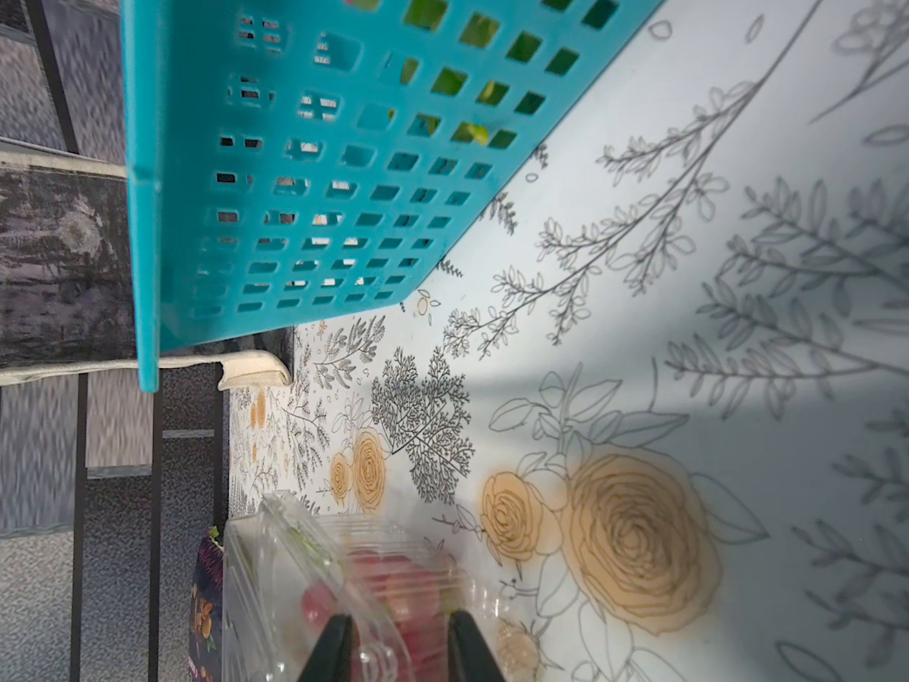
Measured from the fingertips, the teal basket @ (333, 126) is 10.6 centimeters away.
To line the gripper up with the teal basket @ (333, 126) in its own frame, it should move 1.4 centimeters left and 9.4 centimeters up.
